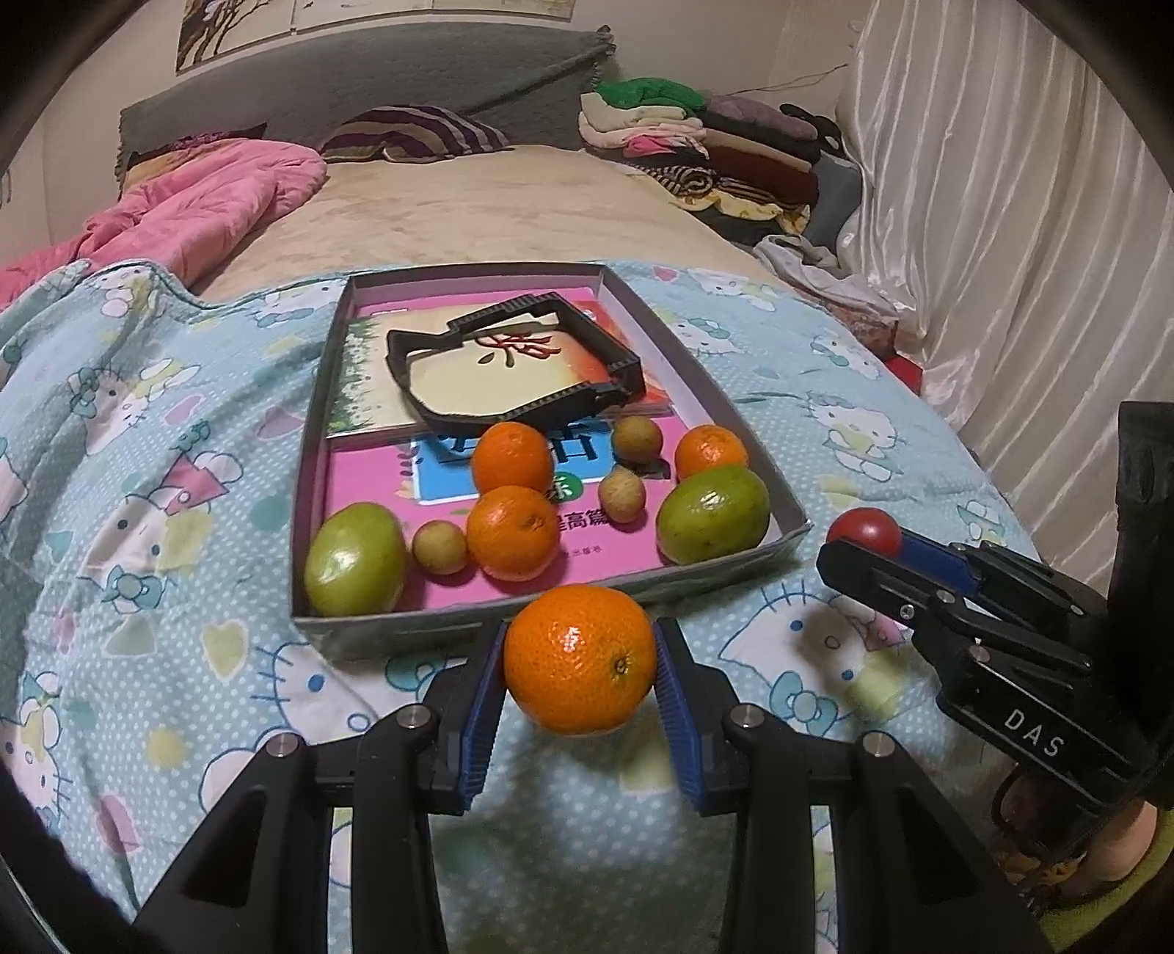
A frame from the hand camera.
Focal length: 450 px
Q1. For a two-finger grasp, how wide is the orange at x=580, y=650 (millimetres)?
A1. About 37 millimetres.

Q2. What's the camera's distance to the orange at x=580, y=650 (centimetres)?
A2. About 9.8 centimetres from the camera.

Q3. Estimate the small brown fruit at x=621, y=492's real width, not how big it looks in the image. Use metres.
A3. Approximately 0.024 metres.

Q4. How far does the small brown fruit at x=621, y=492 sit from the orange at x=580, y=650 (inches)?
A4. Just about 4.6 inches.

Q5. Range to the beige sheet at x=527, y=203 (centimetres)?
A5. 62.3 centimetres, roughly.

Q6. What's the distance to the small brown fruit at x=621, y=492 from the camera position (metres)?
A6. Around 0.206 metres.

